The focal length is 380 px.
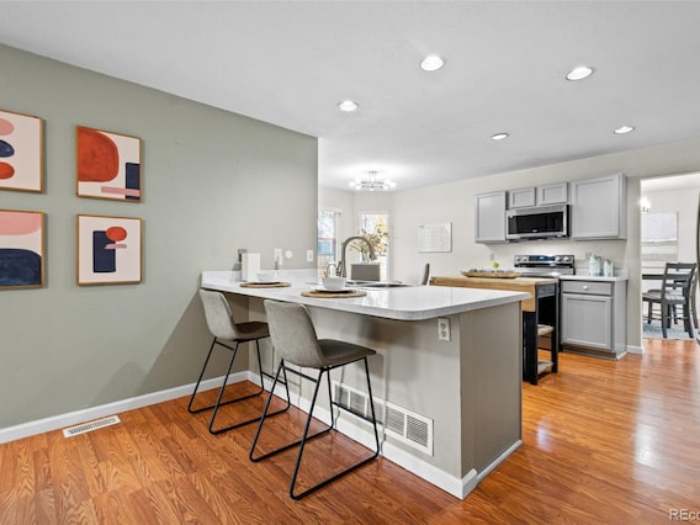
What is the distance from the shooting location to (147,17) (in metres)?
2.06

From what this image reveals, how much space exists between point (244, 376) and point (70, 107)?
8.00 feet

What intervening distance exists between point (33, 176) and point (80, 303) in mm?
857

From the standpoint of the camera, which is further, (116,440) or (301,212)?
(301,212)

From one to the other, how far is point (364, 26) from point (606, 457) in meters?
2.77

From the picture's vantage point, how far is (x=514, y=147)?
429 centimetres

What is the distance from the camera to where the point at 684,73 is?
256 centimetres

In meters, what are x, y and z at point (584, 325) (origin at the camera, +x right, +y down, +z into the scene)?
(2.73, 0.74, 4.33)

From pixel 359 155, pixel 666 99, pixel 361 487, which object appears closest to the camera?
pixel 361 487

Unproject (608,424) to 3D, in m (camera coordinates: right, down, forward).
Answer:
(1.73, 1.09, 2.50)

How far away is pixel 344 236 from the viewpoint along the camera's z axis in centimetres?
703

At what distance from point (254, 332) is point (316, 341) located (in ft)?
3.16

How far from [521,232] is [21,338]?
5256 millimetres

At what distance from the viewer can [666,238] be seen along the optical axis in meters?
6.61

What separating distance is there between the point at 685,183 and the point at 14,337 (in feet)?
27.6

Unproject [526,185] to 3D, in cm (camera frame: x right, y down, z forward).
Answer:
(252, -110, 532)

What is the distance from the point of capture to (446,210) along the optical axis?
638cm

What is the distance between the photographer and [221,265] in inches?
129

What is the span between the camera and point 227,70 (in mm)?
2613

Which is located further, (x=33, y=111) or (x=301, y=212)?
(x=301, y=212)

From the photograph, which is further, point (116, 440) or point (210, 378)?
point (210, 378)

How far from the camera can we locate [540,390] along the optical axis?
10.5ft

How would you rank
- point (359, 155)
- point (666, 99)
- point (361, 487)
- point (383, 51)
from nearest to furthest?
point (361, 487)
point (383, 51)
point (666, 99)
point (359, 155)
